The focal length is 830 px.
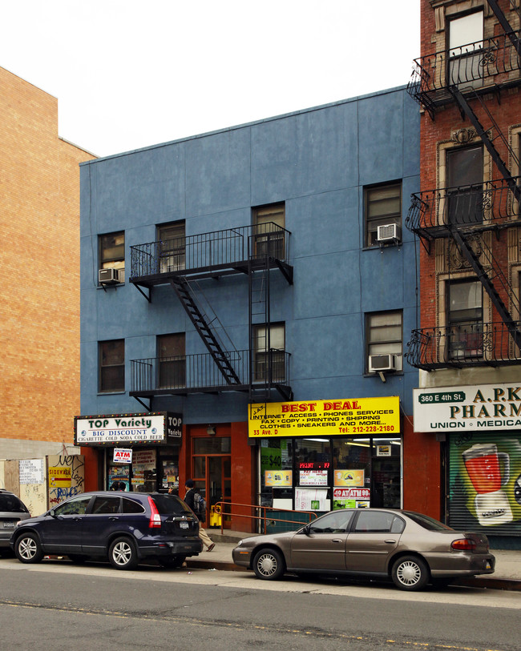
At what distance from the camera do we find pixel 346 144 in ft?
73.3

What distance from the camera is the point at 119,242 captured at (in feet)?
86.0

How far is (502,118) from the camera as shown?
64.8 ft

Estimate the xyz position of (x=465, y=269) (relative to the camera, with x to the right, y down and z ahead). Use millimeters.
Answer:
(4946, -1355, 20047)

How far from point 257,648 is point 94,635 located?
1.94m

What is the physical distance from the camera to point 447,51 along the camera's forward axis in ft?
67.3

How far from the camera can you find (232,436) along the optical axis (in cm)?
2327

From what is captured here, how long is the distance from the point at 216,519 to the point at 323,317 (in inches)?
244

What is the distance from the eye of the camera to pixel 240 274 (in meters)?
23.6

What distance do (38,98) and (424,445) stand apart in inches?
985

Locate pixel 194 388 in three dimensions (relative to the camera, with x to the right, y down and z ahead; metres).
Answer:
(-1.83, 1.76, 23.02)

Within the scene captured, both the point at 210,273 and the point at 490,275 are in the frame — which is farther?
the point at 210,273

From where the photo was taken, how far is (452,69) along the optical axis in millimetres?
20562

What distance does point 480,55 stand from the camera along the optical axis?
66.2ft

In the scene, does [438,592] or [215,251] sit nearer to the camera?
[438,592]

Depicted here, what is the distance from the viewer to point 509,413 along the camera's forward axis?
19.0 metres

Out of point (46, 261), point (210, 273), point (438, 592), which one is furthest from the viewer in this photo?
point (46, 261)

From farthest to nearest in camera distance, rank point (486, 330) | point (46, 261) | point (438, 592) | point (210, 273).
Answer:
1. point (46, 261)
2. point (210, 273)
3. point (486, 330)
4. point (438, 592)

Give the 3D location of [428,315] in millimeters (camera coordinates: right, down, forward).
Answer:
(4128, -236, 20406)

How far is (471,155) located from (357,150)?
3.22 m

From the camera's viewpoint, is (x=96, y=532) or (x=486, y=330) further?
(x=486, y=330)

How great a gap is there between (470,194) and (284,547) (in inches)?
395

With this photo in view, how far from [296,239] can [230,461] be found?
6.58 m
